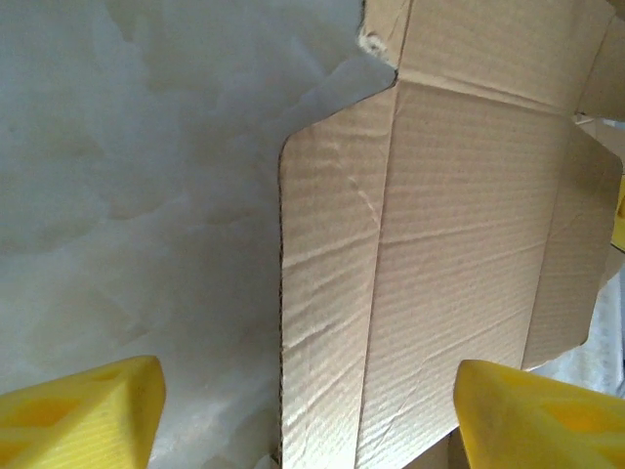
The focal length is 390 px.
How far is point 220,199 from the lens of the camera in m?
0.162

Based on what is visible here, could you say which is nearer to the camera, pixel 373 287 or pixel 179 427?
pixel 373 287

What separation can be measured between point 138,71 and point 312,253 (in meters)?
0.100

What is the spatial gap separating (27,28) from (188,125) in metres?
0.056

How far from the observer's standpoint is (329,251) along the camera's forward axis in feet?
0.330

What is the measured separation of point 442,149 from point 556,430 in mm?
92

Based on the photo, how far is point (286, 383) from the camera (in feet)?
0.319

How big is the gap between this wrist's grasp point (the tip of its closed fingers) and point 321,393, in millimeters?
19

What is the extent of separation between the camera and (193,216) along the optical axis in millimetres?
155

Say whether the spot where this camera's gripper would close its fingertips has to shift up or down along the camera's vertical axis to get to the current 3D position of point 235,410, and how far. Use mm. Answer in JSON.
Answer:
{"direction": "down", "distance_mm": 42}

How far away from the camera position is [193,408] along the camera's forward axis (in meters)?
0.157

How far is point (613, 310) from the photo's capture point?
1.720 feet

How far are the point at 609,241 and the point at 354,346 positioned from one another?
215 mm

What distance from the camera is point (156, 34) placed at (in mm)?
143

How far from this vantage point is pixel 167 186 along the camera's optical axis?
14.8 centimetres

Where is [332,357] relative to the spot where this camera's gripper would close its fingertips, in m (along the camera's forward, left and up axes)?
(0.017, -0.007, 0.000)

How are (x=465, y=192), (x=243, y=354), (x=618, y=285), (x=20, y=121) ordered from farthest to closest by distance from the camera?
(x=618, y=285), (x=243, y=354), (x=465, y=192), (x=20, y=121)

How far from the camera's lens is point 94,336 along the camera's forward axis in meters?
0.134

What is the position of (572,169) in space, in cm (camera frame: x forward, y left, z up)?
(20.0, -14.1, 3.6)

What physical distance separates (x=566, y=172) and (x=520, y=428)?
17.7cm

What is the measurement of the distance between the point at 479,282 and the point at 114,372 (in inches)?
5.74

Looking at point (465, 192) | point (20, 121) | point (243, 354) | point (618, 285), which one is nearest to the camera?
point (20, 121)

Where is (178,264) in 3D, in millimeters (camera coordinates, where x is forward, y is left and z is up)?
(152, 50, -10)

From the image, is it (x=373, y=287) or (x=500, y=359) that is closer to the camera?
(x=373, y=287)

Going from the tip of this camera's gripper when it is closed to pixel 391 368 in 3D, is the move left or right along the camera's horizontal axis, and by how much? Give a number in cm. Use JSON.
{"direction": "right", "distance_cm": 3.0}

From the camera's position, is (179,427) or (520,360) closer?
(179,427)

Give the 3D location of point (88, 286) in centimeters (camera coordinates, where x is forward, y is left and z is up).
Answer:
(13.2, 7.6, -1.7)
